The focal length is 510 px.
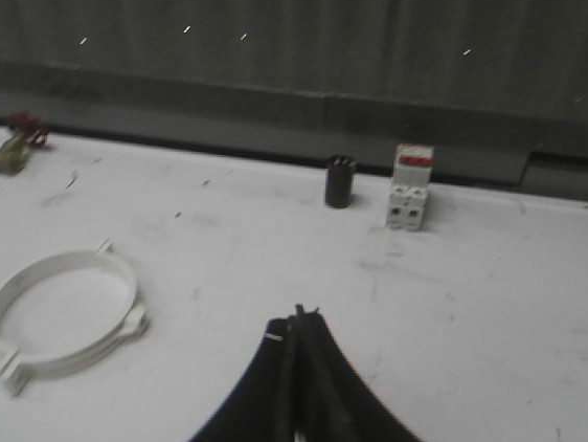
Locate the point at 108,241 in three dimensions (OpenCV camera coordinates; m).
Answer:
(-0.183, 0.020, 0.507)

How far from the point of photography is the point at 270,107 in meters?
0.594

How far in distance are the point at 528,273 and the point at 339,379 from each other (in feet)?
1.499

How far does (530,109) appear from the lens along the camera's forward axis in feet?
1.772

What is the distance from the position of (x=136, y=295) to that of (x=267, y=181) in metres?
0.222

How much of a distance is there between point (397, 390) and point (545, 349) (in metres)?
0.130

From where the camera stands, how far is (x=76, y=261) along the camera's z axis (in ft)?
1.602

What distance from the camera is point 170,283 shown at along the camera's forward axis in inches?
18.85

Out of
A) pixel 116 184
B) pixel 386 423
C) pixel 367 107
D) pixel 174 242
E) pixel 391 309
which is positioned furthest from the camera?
pixel 116 184

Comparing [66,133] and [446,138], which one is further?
[66,133]

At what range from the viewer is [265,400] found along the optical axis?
0.079 m

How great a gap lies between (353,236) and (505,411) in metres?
0.217

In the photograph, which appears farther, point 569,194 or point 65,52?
point 65,52

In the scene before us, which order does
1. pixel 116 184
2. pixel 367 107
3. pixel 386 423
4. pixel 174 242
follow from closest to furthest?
1. pixel 386 423
2. pixel 174 242
3. pixel 367 107
4. pixel 116 184

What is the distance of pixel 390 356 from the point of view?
1.349 feet

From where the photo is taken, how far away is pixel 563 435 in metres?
0.359

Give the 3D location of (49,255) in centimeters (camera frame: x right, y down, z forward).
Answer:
(-22.6, 3.1, 47.9)

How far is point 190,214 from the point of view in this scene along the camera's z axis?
561 millimetres

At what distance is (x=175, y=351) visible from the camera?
41.7 cm

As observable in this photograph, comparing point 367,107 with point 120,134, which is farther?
point 120,134

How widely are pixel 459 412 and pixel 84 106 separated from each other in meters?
0.556

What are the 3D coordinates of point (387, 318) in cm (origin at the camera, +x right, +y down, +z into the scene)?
(8.0, 8.3, 44.2)

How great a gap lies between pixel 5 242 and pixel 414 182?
416 millimetres
